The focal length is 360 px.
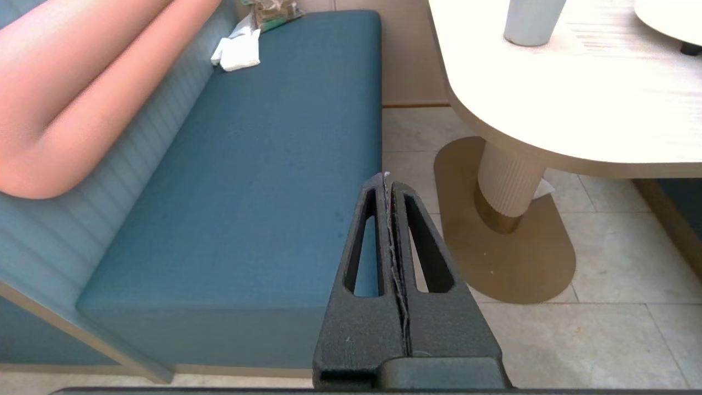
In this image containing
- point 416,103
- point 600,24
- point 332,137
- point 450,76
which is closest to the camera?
point 450,76

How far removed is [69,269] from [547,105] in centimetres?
75.9

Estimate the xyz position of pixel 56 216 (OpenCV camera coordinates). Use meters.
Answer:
(-0.480, 0.031, 0.587)

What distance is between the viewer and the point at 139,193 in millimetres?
785

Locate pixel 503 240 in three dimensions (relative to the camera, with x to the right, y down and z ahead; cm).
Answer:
(51.0, 14.4, 120.6)

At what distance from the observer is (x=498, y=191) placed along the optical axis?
1100 mm

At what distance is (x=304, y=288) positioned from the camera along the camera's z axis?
1.940 feet

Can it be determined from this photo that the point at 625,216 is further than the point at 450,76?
Yes

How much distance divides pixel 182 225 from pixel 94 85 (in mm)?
285

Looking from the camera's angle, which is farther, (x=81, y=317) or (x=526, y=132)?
(x=81, y=317)

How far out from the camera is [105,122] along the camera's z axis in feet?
2.049

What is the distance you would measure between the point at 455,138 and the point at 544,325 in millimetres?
822

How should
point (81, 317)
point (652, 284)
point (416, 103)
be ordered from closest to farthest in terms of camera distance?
point (81, 317) < point (652, 284) < point (416, 103)

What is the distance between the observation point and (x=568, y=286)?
110.6 centimetres

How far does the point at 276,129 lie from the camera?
0.897 m

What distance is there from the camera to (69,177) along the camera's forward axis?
568mm

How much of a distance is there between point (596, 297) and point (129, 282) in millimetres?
1225

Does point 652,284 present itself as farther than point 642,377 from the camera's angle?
Yes

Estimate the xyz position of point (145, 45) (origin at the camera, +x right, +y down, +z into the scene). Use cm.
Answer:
(-42.0, -31.0, 74.2)

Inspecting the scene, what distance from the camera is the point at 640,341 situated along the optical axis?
0.989 m

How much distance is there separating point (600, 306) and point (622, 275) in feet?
0.481

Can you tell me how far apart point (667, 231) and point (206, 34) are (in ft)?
5.389

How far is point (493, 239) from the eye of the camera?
1.208 m
